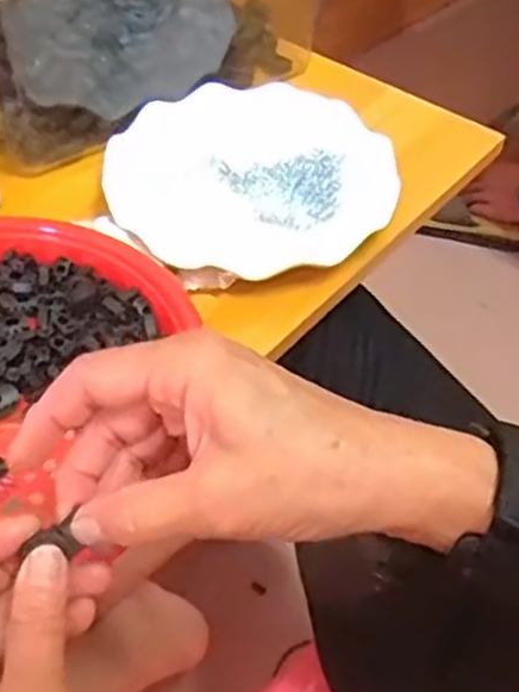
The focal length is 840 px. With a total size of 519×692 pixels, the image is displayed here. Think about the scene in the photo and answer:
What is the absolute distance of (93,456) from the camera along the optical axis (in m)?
0.32

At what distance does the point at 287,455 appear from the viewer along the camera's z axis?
11.02 inches

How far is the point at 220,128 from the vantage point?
0.57 metres

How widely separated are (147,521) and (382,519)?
0.08 meters

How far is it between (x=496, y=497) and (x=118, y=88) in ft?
1.42

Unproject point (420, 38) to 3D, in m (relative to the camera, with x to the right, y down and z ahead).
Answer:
(0.330, -0.629, 1.710)

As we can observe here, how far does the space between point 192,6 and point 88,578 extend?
48.8cm

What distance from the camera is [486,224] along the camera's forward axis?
1.27 metres

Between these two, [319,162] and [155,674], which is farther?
[155,674]

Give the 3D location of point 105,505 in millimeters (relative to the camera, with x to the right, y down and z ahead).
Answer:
(-55, 57, 300)

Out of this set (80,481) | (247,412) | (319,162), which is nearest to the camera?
(247,412)

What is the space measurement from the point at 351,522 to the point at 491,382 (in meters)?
0.95

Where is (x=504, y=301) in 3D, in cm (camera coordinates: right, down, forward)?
(34.6, -6.4, 122.5)

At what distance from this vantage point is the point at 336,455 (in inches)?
11.10

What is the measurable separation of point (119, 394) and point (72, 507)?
51 millimetres

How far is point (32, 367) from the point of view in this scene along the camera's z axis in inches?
17.11

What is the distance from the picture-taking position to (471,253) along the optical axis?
126.4 cm

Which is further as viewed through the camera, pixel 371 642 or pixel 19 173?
pixel 19 173

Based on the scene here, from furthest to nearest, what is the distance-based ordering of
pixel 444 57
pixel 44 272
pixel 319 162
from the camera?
pixel 444 57, pixel 319 162, pixel 44 272

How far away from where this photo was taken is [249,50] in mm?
654

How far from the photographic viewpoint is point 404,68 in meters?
1.75

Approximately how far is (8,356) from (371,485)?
0.23 meters

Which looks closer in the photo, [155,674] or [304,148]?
[304,148]
